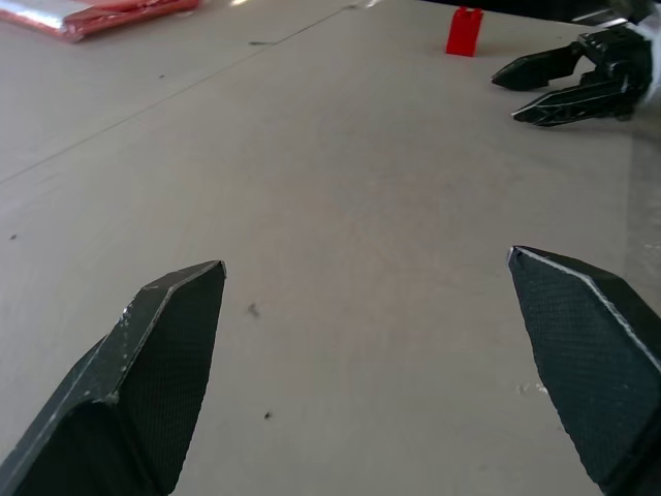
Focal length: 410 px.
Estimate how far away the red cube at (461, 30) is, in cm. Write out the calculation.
True span ≈ 3.1 cm
Edges: (449, 28), (478, 34)
Apparent span = √((478 − 449)² + (34 − 28)²) = 30 px
Depth = focal length × true span ÷ apparent span = 410 × 3.1 ÷ 30 = 42.4 cm
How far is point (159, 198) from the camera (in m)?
0.243
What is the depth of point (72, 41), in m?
0.415
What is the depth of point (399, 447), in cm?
14.1
